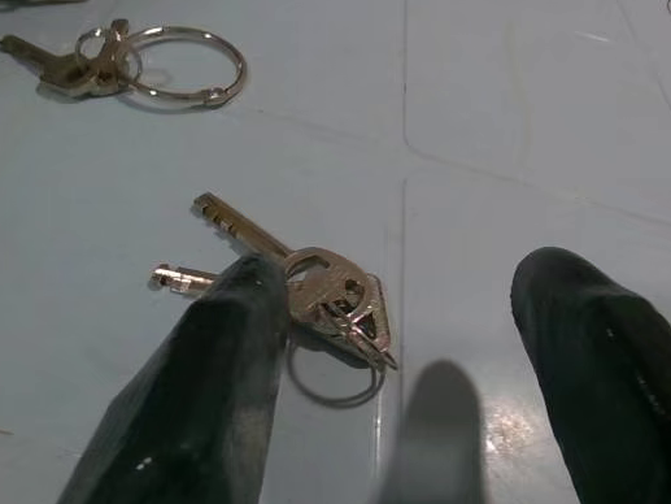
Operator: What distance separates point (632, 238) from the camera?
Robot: roughly 0.150 m
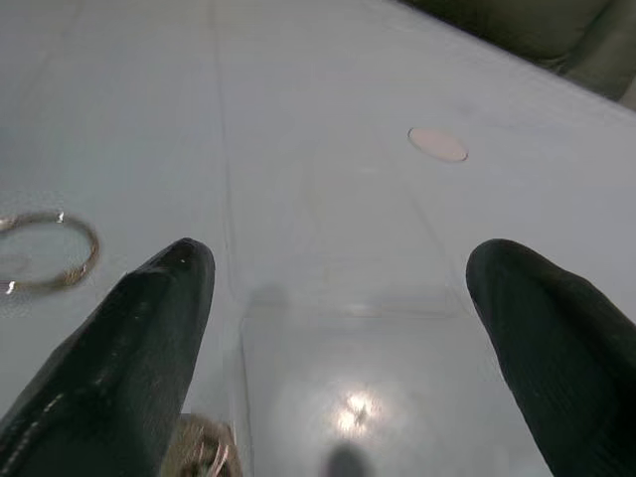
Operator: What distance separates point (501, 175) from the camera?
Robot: roughly 0.293 m
